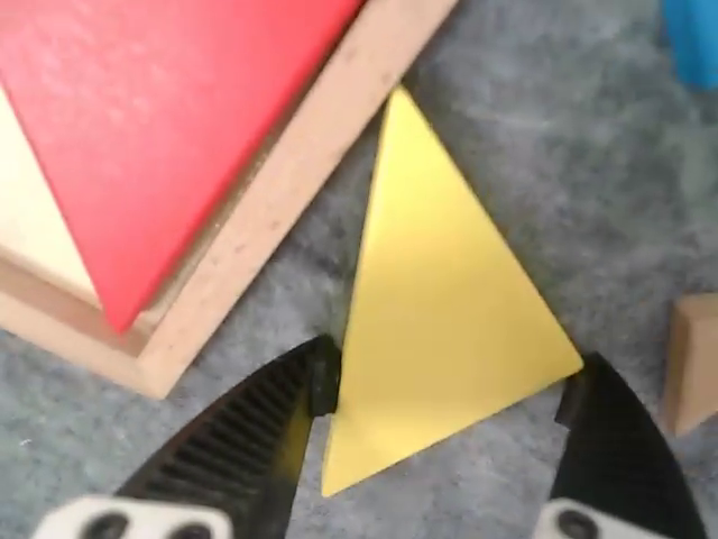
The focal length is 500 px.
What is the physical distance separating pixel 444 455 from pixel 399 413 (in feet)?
0.07

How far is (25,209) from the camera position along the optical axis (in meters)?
0.10

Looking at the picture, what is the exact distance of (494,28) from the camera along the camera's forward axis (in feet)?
0.26

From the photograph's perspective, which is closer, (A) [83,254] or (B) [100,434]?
(A) [83,254]

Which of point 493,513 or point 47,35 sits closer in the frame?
point 47,35

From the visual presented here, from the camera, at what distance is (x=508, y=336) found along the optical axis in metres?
0.10

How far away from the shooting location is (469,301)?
0.327 ft

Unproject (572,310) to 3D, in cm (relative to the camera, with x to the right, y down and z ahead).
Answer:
(4.2, 0.8, 10.5)

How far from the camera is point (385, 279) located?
9.8 cm

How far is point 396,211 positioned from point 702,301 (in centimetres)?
6.5

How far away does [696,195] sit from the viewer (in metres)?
0.09

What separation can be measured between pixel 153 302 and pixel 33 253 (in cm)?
2.6

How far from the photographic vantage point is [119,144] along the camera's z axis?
8.8cm

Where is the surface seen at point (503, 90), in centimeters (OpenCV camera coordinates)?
(2.2, -3.0, 8.5)

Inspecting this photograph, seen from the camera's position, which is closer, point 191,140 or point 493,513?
point 191,140

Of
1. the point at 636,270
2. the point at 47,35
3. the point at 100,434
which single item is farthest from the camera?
the point at 100,434

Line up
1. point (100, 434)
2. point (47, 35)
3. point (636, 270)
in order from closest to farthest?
1. point (47, 35)
2. point (636, 270)
3. point (100, 434)

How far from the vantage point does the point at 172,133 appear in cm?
8.6

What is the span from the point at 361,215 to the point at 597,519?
6.4cm

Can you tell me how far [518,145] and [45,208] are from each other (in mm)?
92

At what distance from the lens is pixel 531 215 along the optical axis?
96 millimetres

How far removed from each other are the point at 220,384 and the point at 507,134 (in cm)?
8.8

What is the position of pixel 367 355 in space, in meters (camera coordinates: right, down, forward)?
(0.000, 0.018, 0.107)
